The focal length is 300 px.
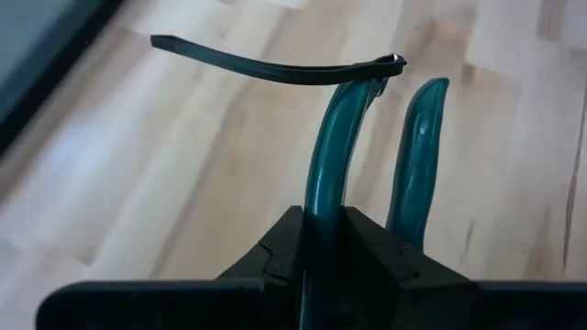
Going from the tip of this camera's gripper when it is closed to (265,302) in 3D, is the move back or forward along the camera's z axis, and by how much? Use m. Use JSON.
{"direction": "back", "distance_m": 0.074}

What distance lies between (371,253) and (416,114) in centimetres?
6.2

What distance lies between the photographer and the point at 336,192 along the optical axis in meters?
0.097

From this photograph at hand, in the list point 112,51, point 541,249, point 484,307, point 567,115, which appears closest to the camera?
point 484,307

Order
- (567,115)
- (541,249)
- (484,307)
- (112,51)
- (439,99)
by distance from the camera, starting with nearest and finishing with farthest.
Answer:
(484,307)
(439,99)
(541,249)
(567,115)
(112,51)

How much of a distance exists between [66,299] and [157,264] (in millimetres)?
166

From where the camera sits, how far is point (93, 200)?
0.197 m

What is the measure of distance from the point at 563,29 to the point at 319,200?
0.862ft

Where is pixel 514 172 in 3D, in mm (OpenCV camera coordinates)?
(143, 3, 193)

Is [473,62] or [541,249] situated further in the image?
[473,62]

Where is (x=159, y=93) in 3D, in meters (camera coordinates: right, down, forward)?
(-0.102, -0.056, 0.220)

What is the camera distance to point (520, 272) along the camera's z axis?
0.574 feet

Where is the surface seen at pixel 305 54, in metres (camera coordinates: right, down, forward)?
(0.007, -0.086, 0.226)

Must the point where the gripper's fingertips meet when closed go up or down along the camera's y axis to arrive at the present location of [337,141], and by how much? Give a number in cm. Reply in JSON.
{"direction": "up", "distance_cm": 2.8}

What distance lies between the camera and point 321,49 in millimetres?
227

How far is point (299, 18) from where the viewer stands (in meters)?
0.236

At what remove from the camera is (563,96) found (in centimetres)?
20.8

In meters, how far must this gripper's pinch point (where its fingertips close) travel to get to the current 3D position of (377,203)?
0.091

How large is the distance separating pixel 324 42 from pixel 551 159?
177mm

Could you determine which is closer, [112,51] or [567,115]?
[567,115]

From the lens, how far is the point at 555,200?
0.187 metres

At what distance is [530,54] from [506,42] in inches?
0.74

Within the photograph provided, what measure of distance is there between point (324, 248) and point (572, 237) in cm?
18.3

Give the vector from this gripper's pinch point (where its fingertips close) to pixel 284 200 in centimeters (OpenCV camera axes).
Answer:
(-1.8, 0.2, 8.4)

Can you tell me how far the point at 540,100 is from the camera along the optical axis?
208mm

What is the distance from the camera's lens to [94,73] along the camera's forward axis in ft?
0.744

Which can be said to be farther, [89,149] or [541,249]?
[89,149]
